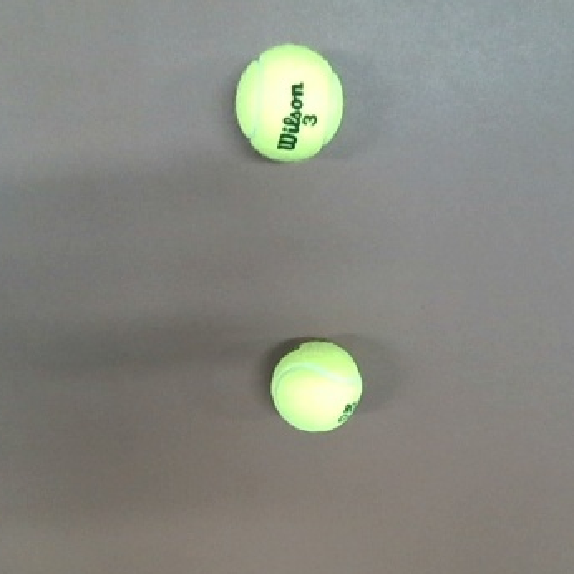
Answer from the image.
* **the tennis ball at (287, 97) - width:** 6.6 centimetres
